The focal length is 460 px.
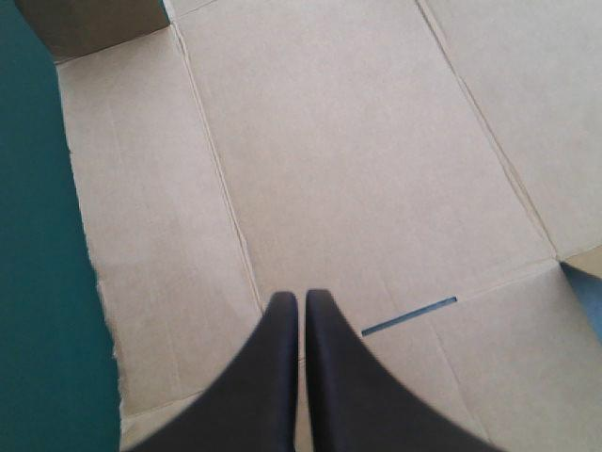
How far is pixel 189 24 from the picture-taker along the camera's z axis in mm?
367

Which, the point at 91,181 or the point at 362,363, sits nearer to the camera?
the point at 362,363

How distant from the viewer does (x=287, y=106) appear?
0.330 metres

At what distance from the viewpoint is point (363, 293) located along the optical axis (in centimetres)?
28.9

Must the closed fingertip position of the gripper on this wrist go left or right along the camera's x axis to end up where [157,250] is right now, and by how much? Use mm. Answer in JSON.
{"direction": "left", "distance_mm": 99}

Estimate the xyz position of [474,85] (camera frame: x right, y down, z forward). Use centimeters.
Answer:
(11.4, -7.6, 30.3)

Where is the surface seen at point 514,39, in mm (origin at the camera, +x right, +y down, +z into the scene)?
(140, -106, 303)

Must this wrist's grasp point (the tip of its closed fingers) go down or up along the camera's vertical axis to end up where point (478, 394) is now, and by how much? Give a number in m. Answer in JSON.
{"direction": "down", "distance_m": 0.075}

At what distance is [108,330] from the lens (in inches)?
12.70

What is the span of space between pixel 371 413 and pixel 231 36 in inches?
13.13

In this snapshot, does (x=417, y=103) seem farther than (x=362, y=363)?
Yes

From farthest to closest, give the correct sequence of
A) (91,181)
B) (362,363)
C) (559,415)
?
(91,181) → (559,415) → (362,363)

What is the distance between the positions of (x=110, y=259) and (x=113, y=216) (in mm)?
32

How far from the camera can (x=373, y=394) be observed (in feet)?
0.238

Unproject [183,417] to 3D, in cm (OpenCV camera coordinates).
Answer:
(-1.6, 3.0, 6.7)

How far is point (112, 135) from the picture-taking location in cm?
35.8

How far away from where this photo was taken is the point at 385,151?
30.6 centimetres

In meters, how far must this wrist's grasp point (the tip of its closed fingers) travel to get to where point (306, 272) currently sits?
0.181

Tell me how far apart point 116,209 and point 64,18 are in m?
0.153

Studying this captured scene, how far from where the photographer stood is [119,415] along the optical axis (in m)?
0.307

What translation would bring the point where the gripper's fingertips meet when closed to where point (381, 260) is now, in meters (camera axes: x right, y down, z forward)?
(0.051, 0.004, 0.170)

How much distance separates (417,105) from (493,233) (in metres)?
0.095

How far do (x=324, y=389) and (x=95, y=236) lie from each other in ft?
0.999

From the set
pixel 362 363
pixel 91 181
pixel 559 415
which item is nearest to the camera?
pixel 362 363

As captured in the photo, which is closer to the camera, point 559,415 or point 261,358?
point 261,358

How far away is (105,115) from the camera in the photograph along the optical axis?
36.4 cm

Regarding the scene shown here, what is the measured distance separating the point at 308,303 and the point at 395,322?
0.613ft
